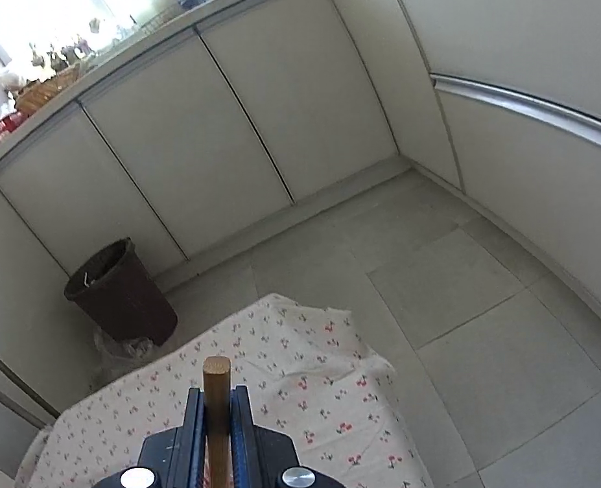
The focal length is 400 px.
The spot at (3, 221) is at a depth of 98.5 centimeters.
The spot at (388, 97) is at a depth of 113.7 centimeters.
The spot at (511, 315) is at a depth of 73.5 centimeters.
